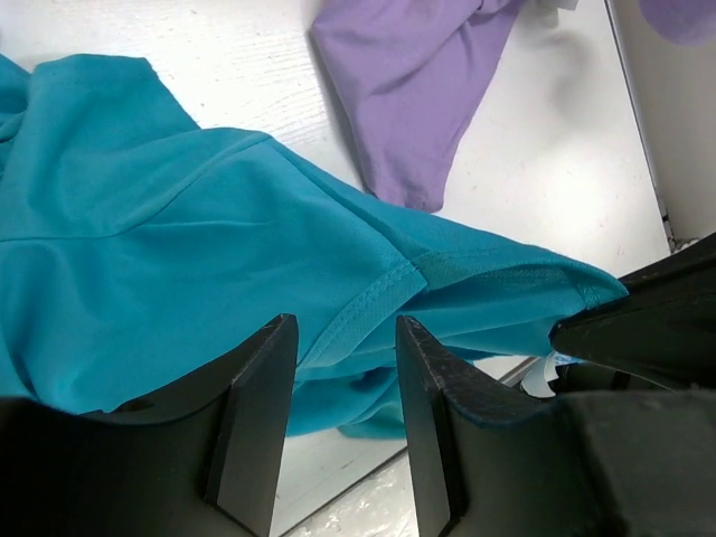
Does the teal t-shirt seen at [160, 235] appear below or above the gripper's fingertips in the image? above
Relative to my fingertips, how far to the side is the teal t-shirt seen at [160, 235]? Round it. left: 0.10m
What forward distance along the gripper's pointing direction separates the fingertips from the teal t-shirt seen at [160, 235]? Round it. 0.08m
